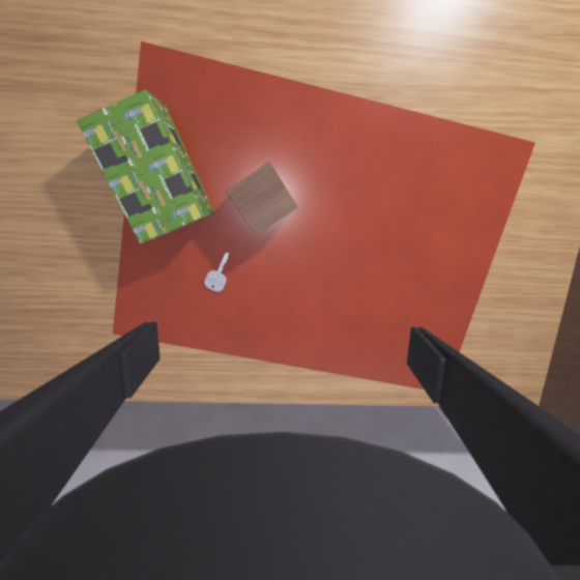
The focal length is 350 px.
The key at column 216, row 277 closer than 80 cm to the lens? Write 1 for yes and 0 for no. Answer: 1
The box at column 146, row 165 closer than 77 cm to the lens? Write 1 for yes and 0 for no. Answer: 1
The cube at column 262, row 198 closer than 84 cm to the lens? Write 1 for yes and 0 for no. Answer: 1
